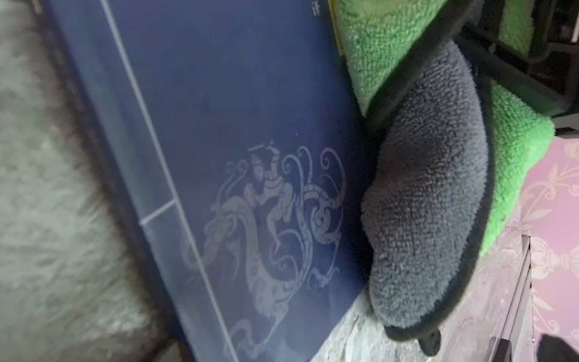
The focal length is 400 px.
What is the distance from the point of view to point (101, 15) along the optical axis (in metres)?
0.085

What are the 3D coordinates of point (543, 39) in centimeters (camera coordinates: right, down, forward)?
(9.8, -5.1, 13.7)

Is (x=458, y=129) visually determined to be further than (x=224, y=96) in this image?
Yes

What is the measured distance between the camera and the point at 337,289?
0.157m

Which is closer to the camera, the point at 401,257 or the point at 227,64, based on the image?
the point at 227,64

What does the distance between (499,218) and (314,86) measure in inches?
3.39

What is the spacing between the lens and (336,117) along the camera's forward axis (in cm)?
14.9

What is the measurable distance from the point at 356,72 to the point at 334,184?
0.039m

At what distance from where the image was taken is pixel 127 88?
0.090 metres

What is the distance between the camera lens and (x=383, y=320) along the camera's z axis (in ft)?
0.515

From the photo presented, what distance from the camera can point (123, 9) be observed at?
88 mm

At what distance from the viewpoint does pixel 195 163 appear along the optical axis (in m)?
0.105

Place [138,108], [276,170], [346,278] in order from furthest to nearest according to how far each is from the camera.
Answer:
[346,278] > [276,170] > [138,108]

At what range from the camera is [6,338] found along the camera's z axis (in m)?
0.084

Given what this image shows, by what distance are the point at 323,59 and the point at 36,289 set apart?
9.9 cm

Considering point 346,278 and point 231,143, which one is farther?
point 346,278

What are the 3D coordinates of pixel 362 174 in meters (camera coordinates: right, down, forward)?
(0.031, -0.003, 0.165)

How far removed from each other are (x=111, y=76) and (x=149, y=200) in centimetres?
2.6

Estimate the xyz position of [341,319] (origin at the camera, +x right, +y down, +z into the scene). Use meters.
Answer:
(0.022, 0.052, 0.171)

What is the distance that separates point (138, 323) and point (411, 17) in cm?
10.7

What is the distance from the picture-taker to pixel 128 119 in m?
0.091

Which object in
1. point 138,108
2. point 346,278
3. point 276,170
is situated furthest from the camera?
point 346,278

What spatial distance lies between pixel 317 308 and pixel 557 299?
0.601 m
